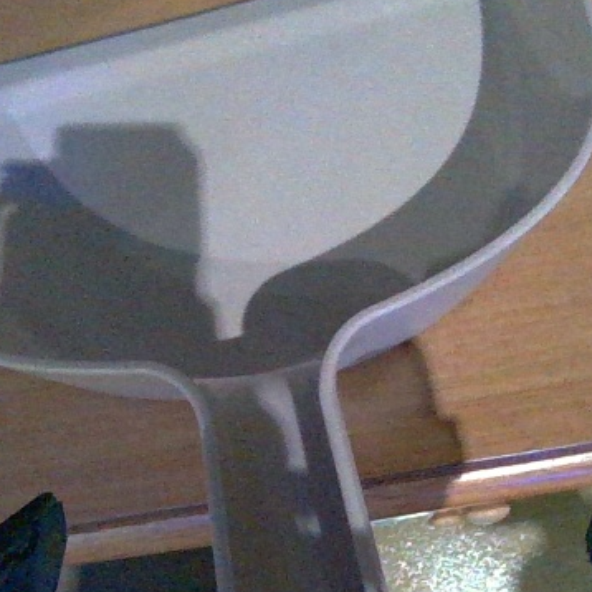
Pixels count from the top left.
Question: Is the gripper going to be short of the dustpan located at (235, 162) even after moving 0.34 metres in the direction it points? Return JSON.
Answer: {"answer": false}

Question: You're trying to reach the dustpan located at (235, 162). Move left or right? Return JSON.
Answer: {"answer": "left"}

